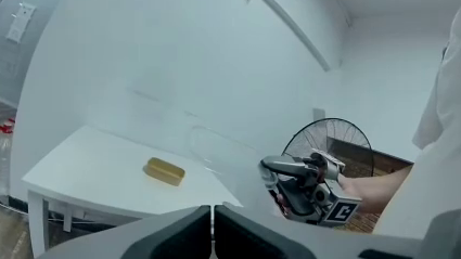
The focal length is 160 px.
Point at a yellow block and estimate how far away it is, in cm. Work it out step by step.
Pixel: (165, 171)
Endpoints: (145, 164), (183, 179)
Span in pixels = √((183 - 145)² + (179 - 164)²) = 41 px
Actual span ≈ 16.3 cm
Distance = focal length · actual span / span in pixels = 160 · 16.3 / 41 = 63.6 cm
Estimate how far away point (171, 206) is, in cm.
50.6
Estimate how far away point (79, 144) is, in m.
0.58
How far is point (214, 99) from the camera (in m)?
1.07
